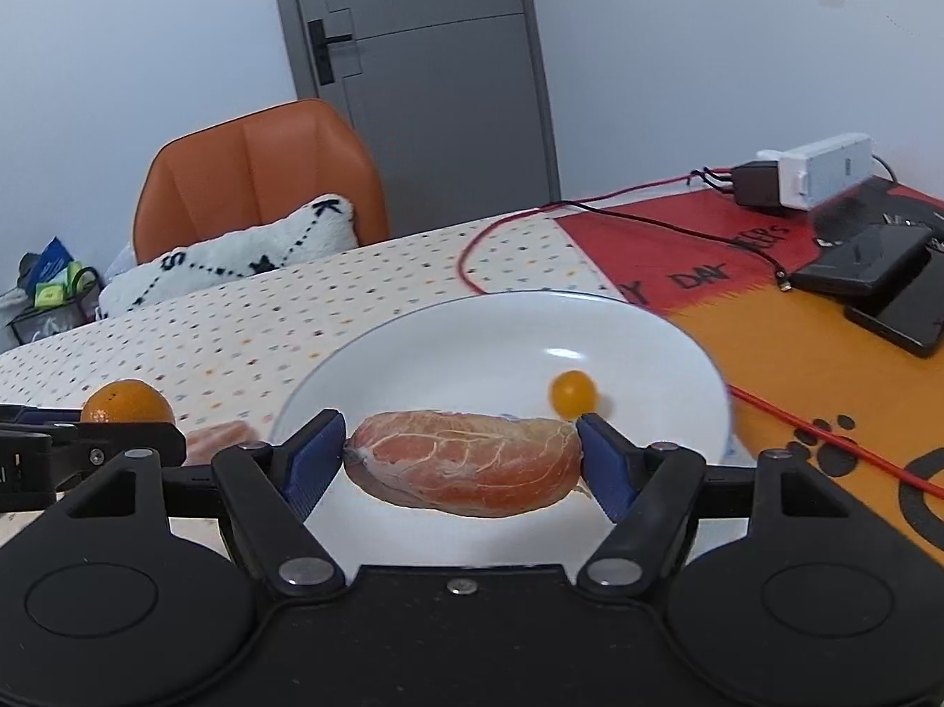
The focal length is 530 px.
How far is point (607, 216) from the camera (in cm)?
51.2
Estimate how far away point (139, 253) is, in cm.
80.8
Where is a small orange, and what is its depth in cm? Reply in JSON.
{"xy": [574, 397], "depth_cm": 24.3}
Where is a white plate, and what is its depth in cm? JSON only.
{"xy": [488, 356], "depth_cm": 30.0}
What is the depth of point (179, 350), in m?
0.411
